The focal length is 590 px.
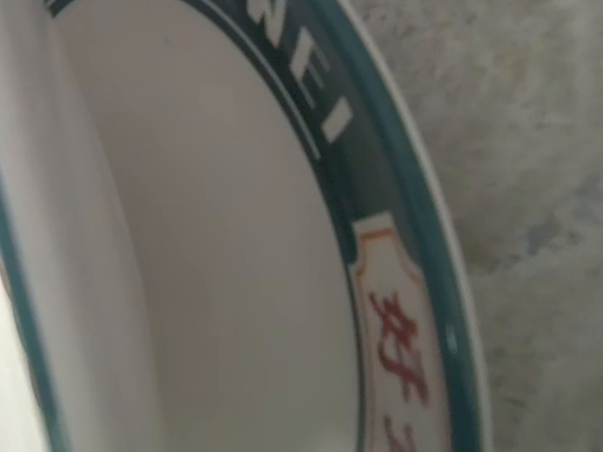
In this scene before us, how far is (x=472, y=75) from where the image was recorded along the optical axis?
9.8cm

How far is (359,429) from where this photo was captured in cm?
10.5

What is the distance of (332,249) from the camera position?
103 mm

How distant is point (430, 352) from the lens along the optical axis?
85 mm

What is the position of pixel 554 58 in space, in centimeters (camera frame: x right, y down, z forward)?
(3.4, -2.3, 9.1)

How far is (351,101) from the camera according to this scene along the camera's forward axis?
0.085 meters

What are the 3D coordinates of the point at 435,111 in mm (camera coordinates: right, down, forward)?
(20, -18, 102)

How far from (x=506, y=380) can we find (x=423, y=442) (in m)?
0.020

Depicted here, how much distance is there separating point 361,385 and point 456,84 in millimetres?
48

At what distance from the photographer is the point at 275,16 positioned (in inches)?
3.68

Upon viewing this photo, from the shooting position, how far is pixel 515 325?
3.99 inches

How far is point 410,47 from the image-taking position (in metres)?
0.103

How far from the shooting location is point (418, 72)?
10.2 centimetres

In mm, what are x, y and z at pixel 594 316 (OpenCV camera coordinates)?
(38, 11, 95)
